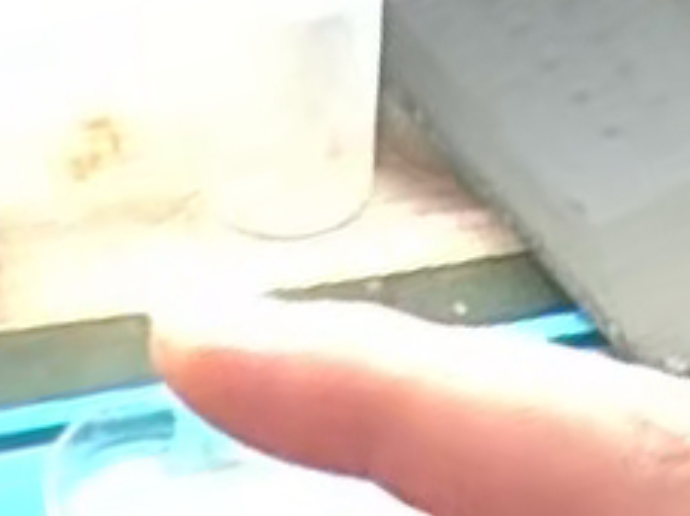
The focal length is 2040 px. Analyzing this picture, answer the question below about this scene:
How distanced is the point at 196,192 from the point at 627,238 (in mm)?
82

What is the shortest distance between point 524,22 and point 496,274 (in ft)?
0.185

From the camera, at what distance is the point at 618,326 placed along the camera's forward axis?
371mm

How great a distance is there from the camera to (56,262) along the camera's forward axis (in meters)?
0.388

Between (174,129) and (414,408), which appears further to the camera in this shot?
(174,129)

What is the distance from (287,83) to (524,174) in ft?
0.160

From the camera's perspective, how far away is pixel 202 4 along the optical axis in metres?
0.379

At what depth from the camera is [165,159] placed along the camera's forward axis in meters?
0.387

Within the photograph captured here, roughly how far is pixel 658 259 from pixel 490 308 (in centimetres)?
3.3

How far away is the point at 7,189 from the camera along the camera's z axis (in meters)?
0.382

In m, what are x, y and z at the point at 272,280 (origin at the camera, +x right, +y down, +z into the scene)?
(-0.014, 0.004, 0.393)

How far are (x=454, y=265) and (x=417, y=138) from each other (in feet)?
0.089

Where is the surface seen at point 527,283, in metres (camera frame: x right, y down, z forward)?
(0.034, 0.005, 0.383)

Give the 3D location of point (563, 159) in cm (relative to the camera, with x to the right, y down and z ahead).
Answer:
(4.2, -1.9, 39.4)

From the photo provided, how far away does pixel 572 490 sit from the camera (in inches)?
6.47

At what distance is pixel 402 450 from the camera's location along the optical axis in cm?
17.0

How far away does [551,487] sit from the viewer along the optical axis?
0.165 metres

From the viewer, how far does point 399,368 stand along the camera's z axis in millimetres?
169

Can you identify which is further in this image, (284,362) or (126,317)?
(126,317)

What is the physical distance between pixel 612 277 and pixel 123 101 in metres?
0.097

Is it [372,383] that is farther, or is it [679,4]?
[679,4]
